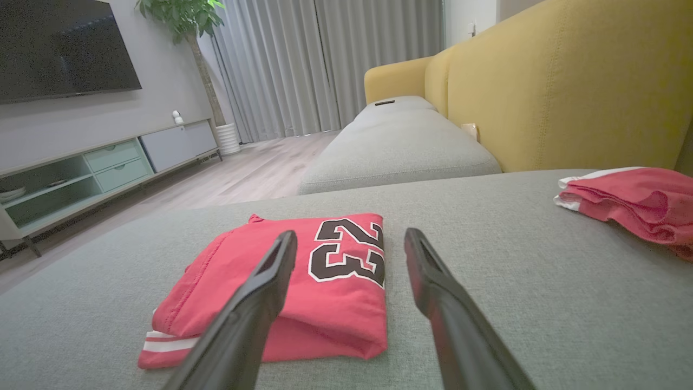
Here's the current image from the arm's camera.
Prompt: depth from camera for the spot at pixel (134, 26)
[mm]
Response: 2433 millimeters

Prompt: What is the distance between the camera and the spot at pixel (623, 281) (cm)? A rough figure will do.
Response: 21 centimeters

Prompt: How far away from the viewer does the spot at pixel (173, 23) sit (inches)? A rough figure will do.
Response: 107 inches

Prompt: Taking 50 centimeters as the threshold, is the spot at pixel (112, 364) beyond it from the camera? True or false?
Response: false

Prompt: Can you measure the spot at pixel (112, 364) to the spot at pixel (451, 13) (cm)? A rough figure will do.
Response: 344 centimeters

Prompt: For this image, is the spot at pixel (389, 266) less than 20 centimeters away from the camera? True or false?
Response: false

